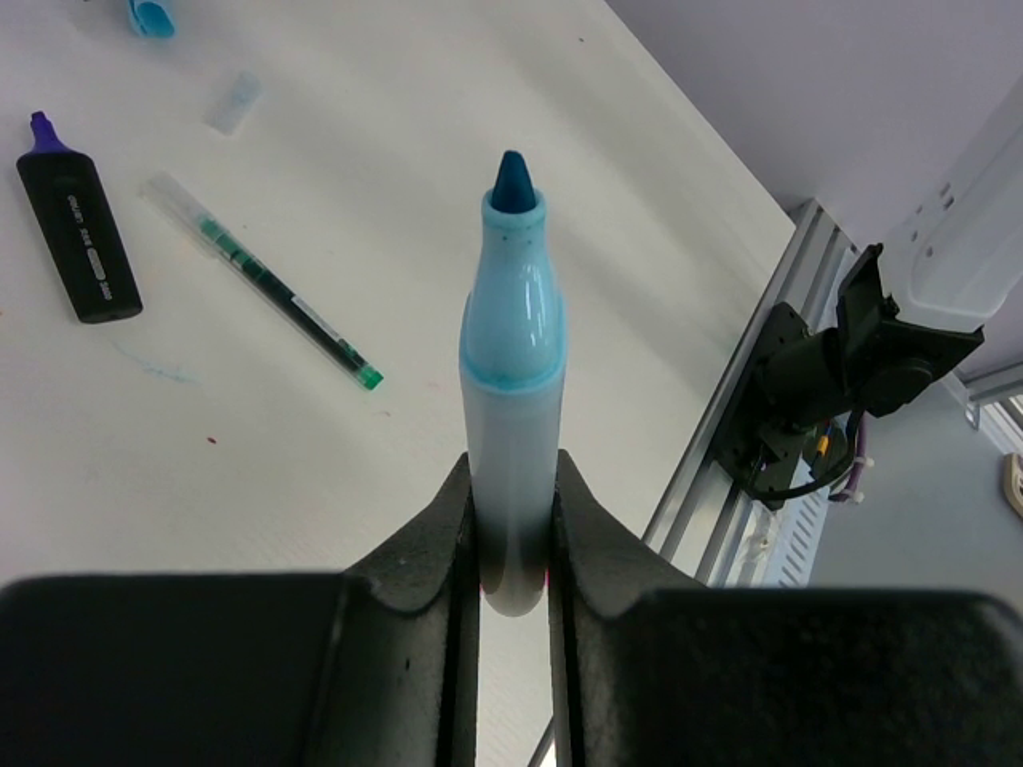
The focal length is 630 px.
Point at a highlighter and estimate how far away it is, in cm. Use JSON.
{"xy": [512, 352], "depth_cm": 7.6}
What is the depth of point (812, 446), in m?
0.507
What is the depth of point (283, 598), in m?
0.035
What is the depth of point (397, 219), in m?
0.369
